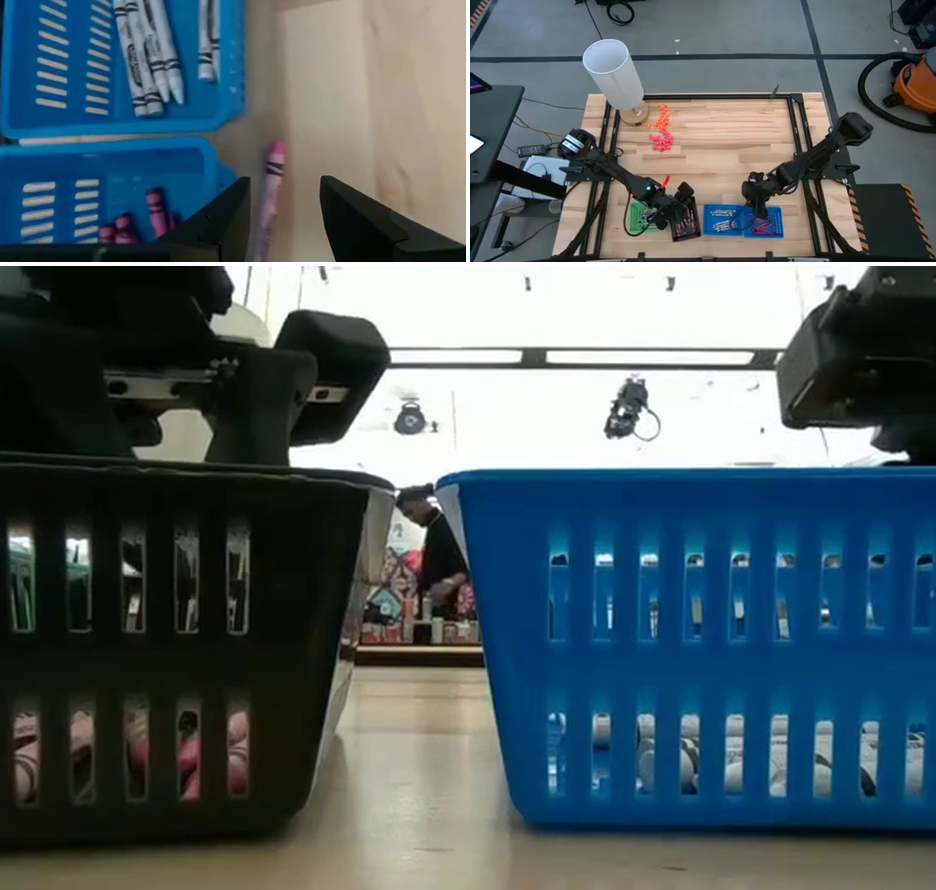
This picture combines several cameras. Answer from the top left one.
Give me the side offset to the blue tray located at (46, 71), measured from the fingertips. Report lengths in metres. left by 0.120 m
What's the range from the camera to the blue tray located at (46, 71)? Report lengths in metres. 0.137 m
